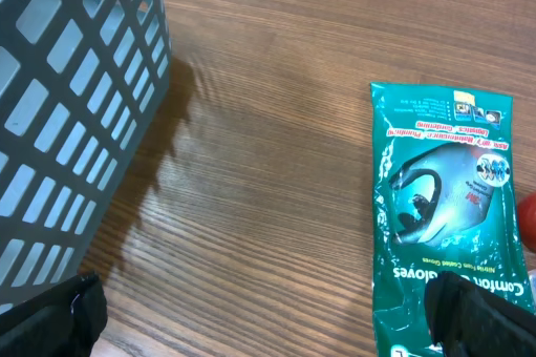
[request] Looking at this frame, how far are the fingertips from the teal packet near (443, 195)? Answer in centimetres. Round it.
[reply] The teal packet near (443, 195) is located 26 centimetres from the end effector's fingertips.
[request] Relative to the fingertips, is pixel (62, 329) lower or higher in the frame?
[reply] In the frame, pixel (62, 329) appears lower than the fingertips.
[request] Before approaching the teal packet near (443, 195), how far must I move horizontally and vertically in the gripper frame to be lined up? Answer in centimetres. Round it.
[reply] The sideways and vertical offset from the gripper's axis to the teal packet near (443, 195) is 15 centimetres to the right and 8 centimetres down.
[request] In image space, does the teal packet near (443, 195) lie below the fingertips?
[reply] No.
